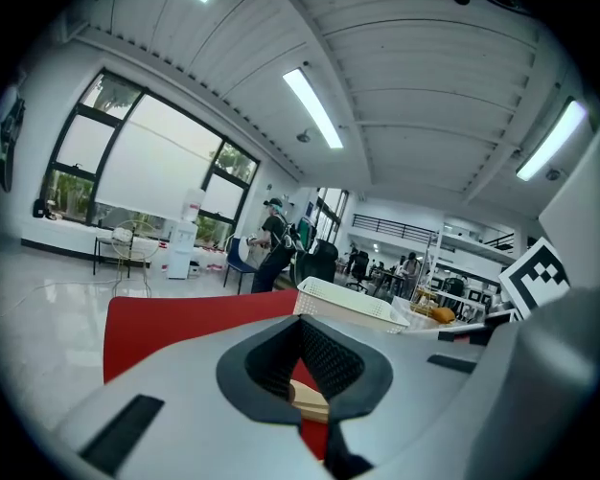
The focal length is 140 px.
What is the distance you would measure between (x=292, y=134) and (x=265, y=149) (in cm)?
71.2

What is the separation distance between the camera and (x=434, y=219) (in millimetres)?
3609

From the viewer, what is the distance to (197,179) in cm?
221.8

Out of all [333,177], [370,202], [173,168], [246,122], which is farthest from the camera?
[370,202]

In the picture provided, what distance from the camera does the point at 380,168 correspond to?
98.43 inches

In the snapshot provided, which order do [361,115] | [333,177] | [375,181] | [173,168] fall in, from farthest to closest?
[333,177] → [375,181] → [173,168] → [361,115]

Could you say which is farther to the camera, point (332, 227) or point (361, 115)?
point (332, 227)

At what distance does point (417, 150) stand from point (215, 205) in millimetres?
3697

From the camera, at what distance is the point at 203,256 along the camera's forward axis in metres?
2.18

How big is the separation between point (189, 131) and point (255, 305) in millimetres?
3051

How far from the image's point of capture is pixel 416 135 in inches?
55.93

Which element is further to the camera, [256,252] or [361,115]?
[256,252]

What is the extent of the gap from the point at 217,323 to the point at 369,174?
305.9cm

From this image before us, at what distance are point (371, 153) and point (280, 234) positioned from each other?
212.9cm

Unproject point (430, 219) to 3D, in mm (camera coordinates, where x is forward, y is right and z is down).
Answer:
(3678, 4151, -651)

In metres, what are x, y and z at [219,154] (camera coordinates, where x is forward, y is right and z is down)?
(2.354, -1.554, -1.648)

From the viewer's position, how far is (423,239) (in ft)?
12.34

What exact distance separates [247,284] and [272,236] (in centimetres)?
124.3

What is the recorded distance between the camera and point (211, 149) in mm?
2232

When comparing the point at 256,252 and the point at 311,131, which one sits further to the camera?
the point at 256,252

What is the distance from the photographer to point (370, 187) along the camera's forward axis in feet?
9.56

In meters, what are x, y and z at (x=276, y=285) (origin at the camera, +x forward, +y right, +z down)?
(2.965, -0.496, 0.953)

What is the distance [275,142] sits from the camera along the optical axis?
273.6cm
